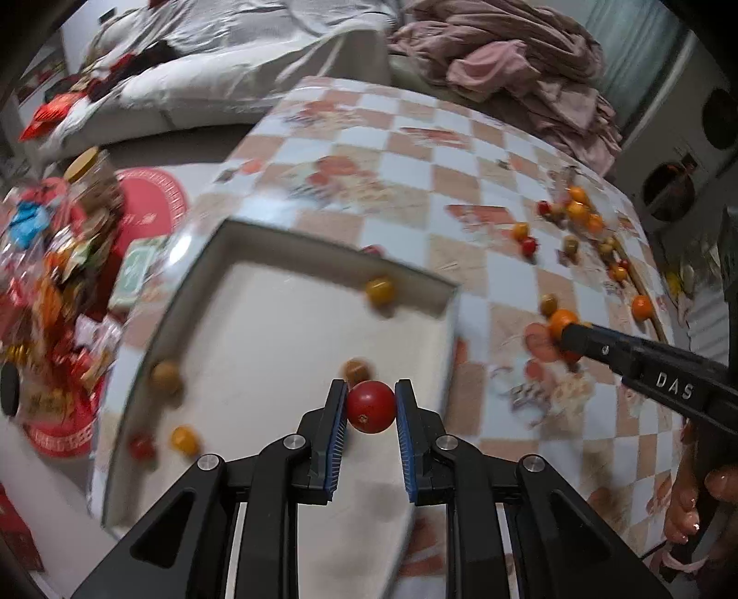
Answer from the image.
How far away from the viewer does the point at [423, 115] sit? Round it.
Roughly 0.39 metres.
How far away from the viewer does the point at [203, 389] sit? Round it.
Roughly 0.18 metres.
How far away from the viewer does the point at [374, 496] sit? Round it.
Roughly 0.17 metres.
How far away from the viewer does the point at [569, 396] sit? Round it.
Roughly 0.23 metres.
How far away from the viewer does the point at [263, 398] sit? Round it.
Roughly 0.19 metres.
